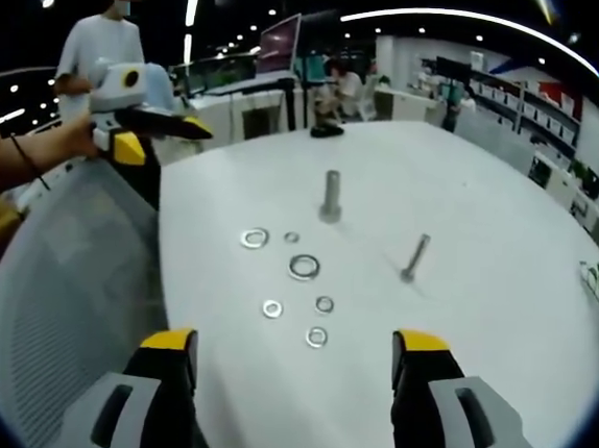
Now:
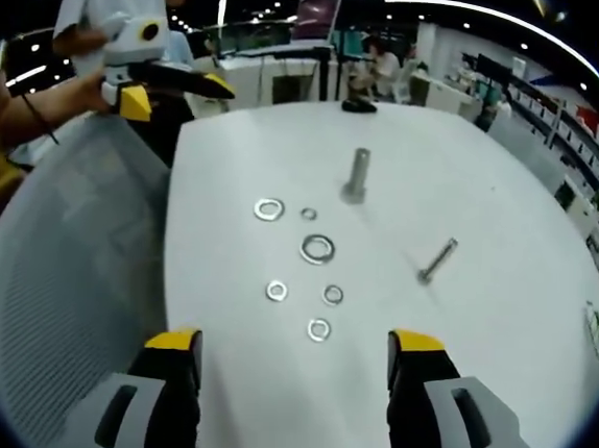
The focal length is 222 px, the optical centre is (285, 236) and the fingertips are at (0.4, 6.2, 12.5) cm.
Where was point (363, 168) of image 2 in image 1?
[336, 188]
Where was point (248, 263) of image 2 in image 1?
[242, 287]
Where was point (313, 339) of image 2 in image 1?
[312, 346]
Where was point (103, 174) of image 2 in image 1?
[96, 217]
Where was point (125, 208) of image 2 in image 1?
[120, 249]
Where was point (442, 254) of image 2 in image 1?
[419, 250]
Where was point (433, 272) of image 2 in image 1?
[414, 269]
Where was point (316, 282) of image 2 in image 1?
[307, 296]
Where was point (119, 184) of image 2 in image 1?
[110, 227]
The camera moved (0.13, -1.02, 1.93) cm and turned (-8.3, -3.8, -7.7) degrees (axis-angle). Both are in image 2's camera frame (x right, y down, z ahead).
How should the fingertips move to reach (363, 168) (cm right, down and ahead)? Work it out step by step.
Match in image 1: (336, 188)
Lens distortion: small
Without the rotation = (336, 188) rotated by (8.3, 3.8, 7.7) degrees = (363, 161)
Parallax in y = 161 - 168 = -7 px, too small to triangulate
Estimated depth ≈ 22.7 cm
Right of the camera ≈ 8.7 cm
Down from the camera ≈ -7.6 cm
From the fingertips = (right, down, depth) - fingertips = (8.7, -7.6, 22.7) - (0.4, 6.2, 12.5) = (8.3, -13.8, 10.2) cm
Between the fingers? no
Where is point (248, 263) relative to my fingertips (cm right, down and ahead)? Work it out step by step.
Match in image 1: (242, 287)
Lens distortion: too large to triangulate
Estimated depth ≈ 20.6 cm
Right of the camera = (x - centre x) × depth / focal length = (248 - 285) × 20.6 / 222 = -3.4 cm
Down from the camera = (y - centre y) × depth / focal length = (263 - 236) × 20.6 / 222 = 2.5 cm
From the fingertips = (right, down, depth) - fingertips = (-3.4, 2.5, 20.6) - (0.4, 6.2, 12.5) = (-3.8, -3.7, 8.1) cm
Between the fingers? no
